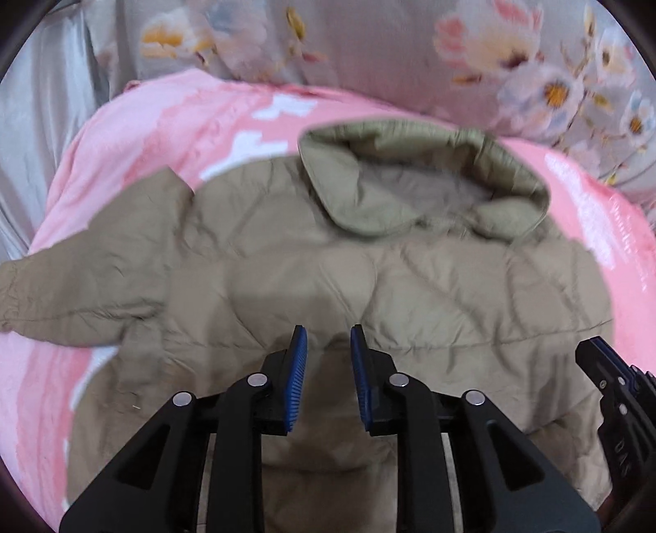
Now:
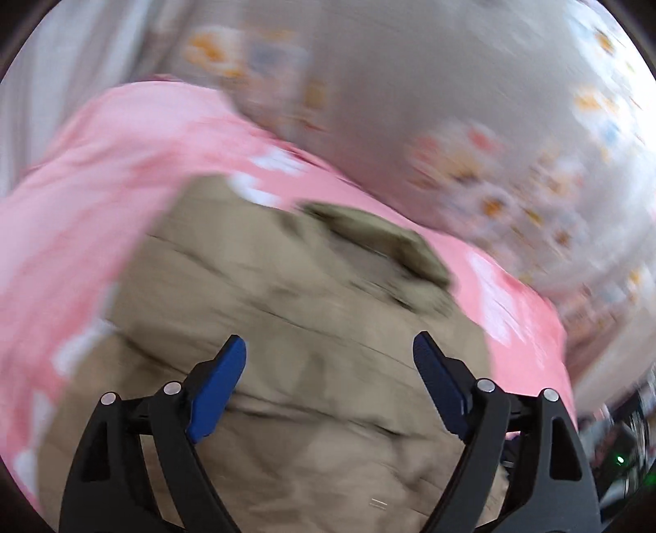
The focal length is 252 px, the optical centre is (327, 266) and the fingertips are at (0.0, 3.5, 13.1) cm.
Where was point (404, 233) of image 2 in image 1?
[461, 130]
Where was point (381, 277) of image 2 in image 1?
[451, 205]
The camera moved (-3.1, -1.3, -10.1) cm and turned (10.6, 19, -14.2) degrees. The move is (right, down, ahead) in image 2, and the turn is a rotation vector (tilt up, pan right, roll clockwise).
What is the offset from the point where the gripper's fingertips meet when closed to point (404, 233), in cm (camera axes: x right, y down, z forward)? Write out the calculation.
In image 1: (461, 130)
Lens distortion: too large to triangulate
Depth by eye: about 35.5 cm
Right of the camera: about 11.3 cm
Down from the camera: about -4.9 cm
From the fingertips = (right, down, depth) - fingertips = (11.3, -4.9, 35.5) - (0.0, 3.5, 13.1) = (11.3, -8.4, 22.4) cm
Between the fingers? no
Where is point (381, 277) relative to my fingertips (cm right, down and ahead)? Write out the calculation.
In image 1: (451, 205)
Lens distortion: too large to triangulate
Depth by eye: about 36.7 cm
Right of the camera = (x - centre x) * depth / focal length = (381 - 327) * 36.7 / 252 = 7.9 cm
Down from the camera = (y - centre y) * depth / focal length = (277 - 266) * 36.7 / 252 = 1.6 cm
From the fingertips = (right, down, depth) - fingertips = (7.9, 1.6, 36.7) - (0.0, 3.5, 13.1) = (7.9, -1.9, 23.6) cm
Between the fingers? no
